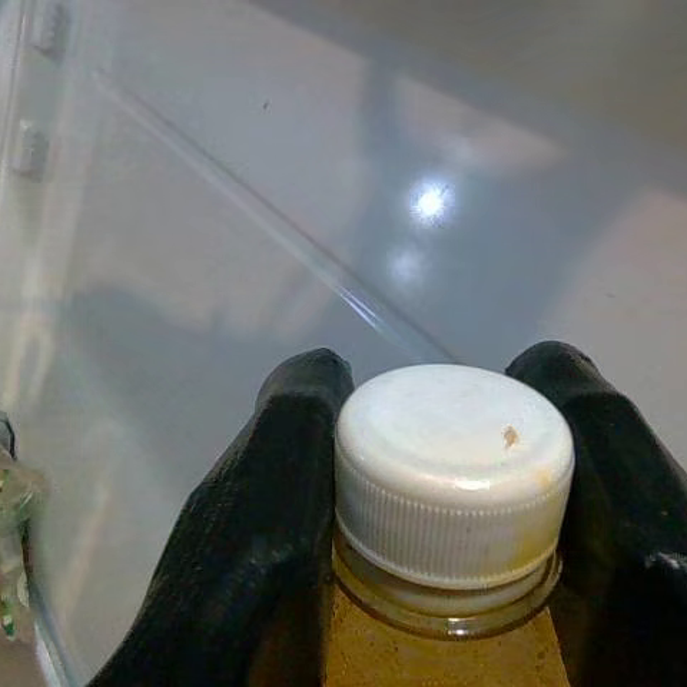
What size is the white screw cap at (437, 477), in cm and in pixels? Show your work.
True span ≈ 2.6 cm
Edges: (337, 477), (570, 477)
Span in pixels = 570 - 337 = 233 px
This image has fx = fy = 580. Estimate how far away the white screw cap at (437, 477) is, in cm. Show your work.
Depth = focal length · true span / span in pixels = 580 · 2.6 / 233 = 6.5 cm
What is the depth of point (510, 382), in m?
0.074
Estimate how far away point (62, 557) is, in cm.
42.8
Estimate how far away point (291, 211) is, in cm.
25.9
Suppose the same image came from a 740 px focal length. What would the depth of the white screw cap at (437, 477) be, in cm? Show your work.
Depth = focal length · true span / span in pixels = 740 · 2.6 / 233 = 8.3 cm
